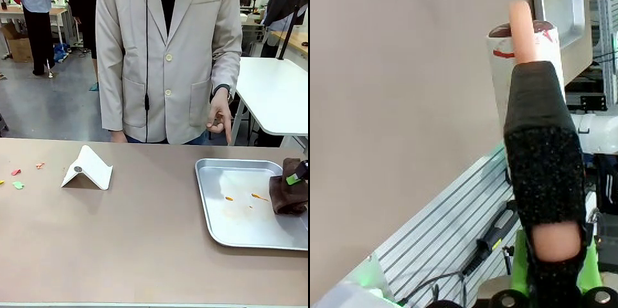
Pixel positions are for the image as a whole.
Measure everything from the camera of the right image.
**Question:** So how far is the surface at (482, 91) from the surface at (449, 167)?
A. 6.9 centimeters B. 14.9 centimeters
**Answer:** B

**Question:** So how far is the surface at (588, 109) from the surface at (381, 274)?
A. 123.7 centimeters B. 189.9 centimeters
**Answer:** B

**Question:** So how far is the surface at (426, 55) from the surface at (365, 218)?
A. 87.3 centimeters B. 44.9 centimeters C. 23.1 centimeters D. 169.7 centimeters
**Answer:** C

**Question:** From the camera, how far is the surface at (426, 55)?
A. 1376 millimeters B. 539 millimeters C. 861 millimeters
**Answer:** B

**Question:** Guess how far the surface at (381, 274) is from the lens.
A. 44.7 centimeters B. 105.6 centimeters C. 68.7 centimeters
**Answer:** C

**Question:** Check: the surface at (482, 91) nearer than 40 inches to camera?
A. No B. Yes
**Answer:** B

